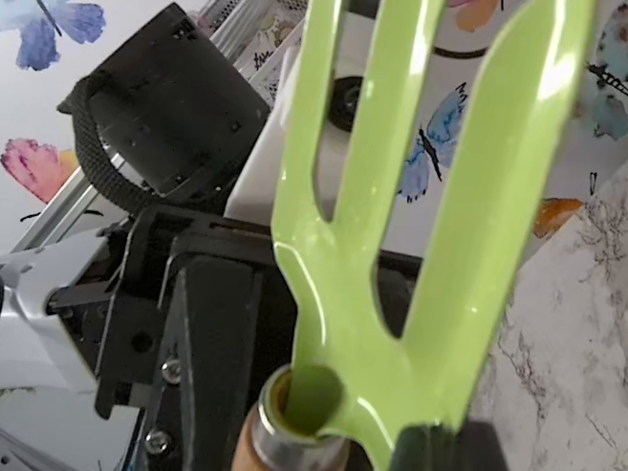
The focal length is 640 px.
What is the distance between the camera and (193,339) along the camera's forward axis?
163 millimetres

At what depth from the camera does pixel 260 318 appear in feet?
0.575

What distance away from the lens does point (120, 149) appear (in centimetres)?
23.7

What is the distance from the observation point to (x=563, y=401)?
1.672 ft

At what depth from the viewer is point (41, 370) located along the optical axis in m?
0.306

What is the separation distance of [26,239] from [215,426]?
0.610m

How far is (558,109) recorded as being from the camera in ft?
0.245

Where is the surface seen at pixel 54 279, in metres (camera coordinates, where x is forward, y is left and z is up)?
(0.307, 0.107, -0.014)

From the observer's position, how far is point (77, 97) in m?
0.231

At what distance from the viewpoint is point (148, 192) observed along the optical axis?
0.851 ft

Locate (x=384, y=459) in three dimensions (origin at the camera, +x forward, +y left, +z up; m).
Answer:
(0.125, -0.014, -0.037)

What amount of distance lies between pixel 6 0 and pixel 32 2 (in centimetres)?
2.4

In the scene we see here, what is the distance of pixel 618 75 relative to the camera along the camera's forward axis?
0.632 meters

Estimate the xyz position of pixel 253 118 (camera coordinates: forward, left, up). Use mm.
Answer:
(241, 21, 41)

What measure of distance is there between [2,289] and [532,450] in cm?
38.8
